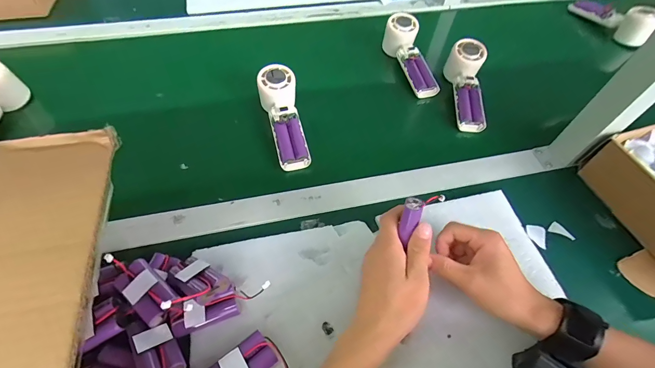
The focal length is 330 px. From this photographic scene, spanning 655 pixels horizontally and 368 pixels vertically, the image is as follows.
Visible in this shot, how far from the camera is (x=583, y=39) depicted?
27.91 inches

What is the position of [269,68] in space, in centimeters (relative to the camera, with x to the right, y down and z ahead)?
(-8.8, -17.3, 49.2)

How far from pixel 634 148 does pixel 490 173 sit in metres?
0.174

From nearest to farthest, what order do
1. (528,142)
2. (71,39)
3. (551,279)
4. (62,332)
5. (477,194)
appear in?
1. (62,332)
2. (551,279)
3. (477,194)
4. (71,39)
5. (528,142)

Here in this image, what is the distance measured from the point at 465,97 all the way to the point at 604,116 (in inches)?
9.65

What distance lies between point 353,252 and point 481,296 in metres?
0.141

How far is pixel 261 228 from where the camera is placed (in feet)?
1.322

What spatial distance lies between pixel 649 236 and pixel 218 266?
51.8 cm

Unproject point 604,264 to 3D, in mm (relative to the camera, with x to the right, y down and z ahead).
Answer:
(335, 98, 389)

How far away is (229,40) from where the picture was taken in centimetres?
64.4

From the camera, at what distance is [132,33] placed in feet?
2.090

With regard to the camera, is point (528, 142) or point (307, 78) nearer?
point (307, 78)

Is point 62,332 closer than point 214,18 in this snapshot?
Yes

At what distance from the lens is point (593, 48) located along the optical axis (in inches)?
27.46

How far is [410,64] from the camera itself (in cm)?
56.5

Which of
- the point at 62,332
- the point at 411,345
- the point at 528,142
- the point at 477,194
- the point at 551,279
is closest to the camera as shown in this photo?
the point at 62,332

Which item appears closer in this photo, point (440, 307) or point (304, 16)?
point (440, 307)

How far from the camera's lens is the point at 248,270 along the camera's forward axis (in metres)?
0.365

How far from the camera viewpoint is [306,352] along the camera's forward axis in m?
0.322

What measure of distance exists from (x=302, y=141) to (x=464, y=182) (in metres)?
0.235

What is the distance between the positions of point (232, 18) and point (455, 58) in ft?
1.409

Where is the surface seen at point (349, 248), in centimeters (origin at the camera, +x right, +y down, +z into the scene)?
(2.6, 7.7, 38.4)

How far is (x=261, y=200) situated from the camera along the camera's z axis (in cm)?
42.9
